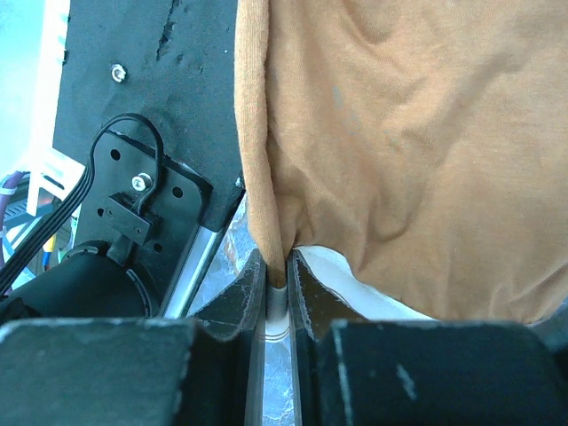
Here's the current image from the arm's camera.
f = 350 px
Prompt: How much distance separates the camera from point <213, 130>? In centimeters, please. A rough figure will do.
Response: approx. 17 cm

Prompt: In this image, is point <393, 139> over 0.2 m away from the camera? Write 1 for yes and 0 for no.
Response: 0

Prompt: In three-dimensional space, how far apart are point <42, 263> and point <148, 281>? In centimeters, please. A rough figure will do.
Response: approx. 11 cm

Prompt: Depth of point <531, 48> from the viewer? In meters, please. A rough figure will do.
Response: approx. 0.11 m

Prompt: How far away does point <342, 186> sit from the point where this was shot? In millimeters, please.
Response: approx. 132 mm

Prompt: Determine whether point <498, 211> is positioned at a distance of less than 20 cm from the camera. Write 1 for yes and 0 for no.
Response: 1

